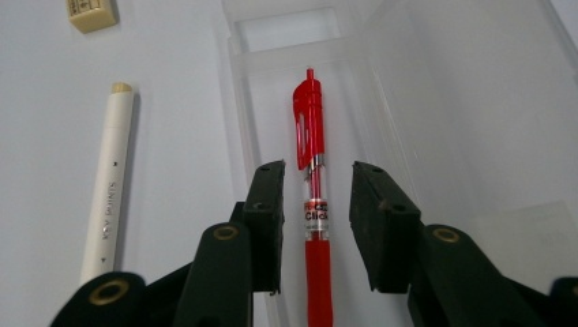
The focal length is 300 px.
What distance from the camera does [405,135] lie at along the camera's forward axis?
6.50 inches

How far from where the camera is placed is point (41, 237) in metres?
0.154

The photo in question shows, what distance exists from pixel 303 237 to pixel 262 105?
3.07 inches

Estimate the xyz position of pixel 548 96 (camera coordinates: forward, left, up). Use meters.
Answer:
(0.170, -0.151, 0.039)

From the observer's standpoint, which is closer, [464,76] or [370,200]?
[370,200]

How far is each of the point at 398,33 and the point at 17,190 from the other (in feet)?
0.785

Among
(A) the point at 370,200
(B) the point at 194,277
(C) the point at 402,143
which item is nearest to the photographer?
(B) the point at 194,277

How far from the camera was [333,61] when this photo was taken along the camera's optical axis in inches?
7.07

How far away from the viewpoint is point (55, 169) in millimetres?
164

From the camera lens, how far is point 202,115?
17.1 centimetres

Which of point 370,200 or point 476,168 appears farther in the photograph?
point 476,168

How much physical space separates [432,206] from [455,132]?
45mm

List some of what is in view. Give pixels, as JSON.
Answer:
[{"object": "clear box", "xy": [423, 123]}]

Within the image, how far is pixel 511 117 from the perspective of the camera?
0.167m

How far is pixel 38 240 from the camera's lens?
0.153 m

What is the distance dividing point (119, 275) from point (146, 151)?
0.395ft

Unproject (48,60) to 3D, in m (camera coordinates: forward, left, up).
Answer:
(0.185, 0.151, 0.065)

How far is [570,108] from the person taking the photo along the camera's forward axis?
0.551 ft
